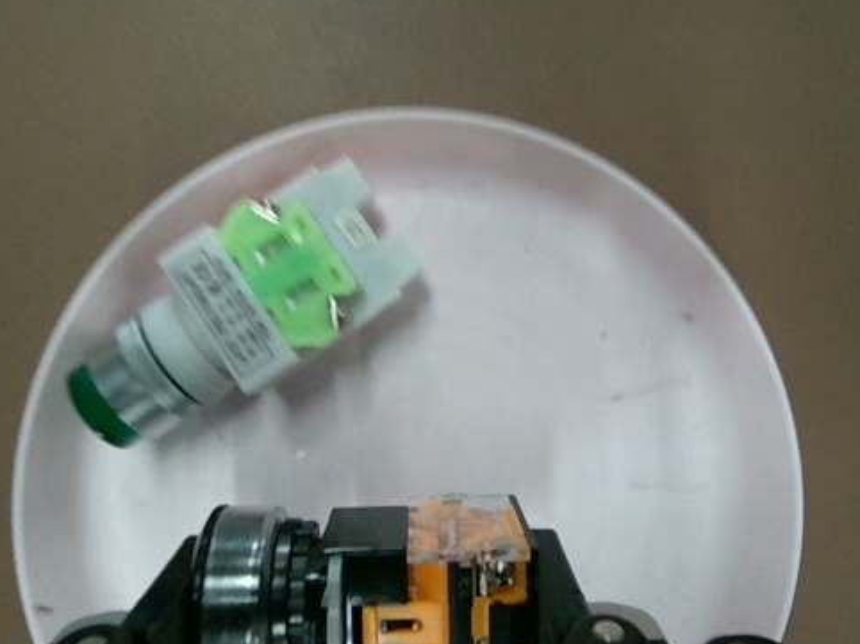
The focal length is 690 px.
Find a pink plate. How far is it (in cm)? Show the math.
Pixel: (678, 329)
Edges: (33, 378), (783, 384)
Apparent span = sqrt((783 - 33)**2 + (384 - 378)**2) = 750 px
True span ~ 17.5 cm
Distance = focal length * true span / apparent span = 690 * 17.5 / 750 = 16.1 cm
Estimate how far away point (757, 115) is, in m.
0.184
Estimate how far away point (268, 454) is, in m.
0.178
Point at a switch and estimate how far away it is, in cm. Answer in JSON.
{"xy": [420, 603], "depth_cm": 12.7}
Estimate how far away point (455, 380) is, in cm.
17.9
